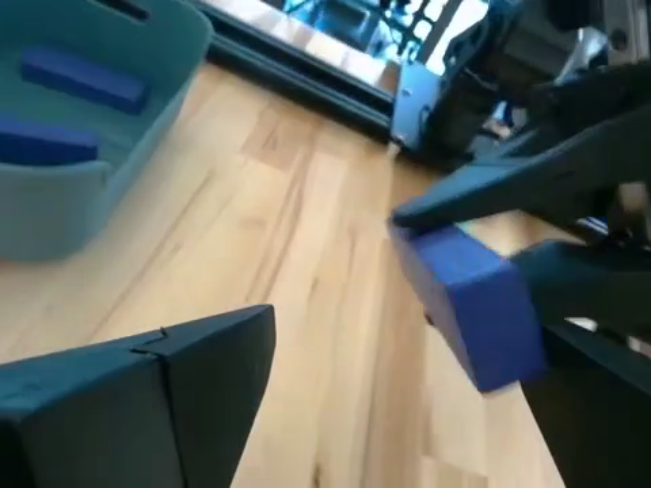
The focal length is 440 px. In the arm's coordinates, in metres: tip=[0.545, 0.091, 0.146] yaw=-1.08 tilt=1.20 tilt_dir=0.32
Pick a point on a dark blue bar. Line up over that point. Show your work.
Dark blue bar: at (469, 305)
Spot straight below the gripper: (392, 325)
Gap right in the picture ≈ 0.004 m
Gap up in the picture ≈ -0.011 m (measured in the arm's xy plane; from this camera angle, the point appears above the landing spot)
Picture right, in the arm's axes = (cos(yaw), sin(yaw)) = (cos(-1.08), sin(-1.08)) = (0.471, -0.882)
Picture up, in the arm's axes = (-sin(yaw), cos(yaw)) = (0.882, 0.471)
Move = gap right × picture right + gap up × picture up = 0.004 × (0.471, -0.882) + (-0.011) × (0.882, 0.471) = (-0.008, -0.009) m
New position = tip + move = (0.545, 0.091) + (-0.008, -0.009) = (0.537, 0.082) m
Length of the move = √((-0.008)² + (-0.009)²) = 0.012 m
Lined up before the move (within 0.02 m)? 0.012 < 0.02, so yes
